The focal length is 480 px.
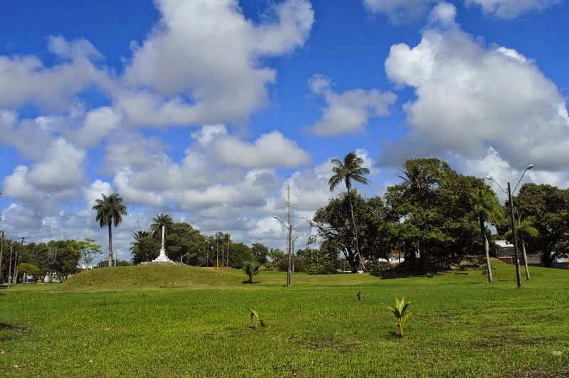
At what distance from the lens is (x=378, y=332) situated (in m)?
14.0

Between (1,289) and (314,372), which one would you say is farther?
(1,289)

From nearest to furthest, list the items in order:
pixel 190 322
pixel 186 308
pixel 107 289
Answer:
pixel 190 322 → pixel 186 308 → pixel 107 289

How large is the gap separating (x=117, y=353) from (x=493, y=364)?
8.57 metres

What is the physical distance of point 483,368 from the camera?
8.88 meters

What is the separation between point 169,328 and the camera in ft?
53.5

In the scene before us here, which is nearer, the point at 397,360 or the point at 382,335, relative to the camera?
the point at 397,360

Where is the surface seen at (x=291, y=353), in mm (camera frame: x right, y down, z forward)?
(156, 3812, 11047)

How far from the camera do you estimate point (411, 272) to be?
219 ft

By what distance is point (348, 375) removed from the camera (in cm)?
868

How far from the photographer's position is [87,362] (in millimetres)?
10750

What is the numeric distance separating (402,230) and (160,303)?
134ft

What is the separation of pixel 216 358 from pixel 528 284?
3525 centimetres

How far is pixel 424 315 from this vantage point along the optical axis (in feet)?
58.0

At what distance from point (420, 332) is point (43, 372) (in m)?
9.67

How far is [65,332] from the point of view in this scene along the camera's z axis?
52.4 feet

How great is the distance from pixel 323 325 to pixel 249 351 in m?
4.97

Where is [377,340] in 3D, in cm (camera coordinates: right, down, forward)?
(245, 400, 1258)

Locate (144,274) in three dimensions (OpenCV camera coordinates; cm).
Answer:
(-1879, 1146, 6381)

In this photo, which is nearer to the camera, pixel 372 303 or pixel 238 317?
pixel 238 317

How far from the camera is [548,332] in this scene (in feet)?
41.5

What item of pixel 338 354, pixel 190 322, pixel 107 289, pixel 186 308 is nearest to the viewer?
pixel 338 354

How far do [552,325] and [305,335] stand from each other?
7.21m
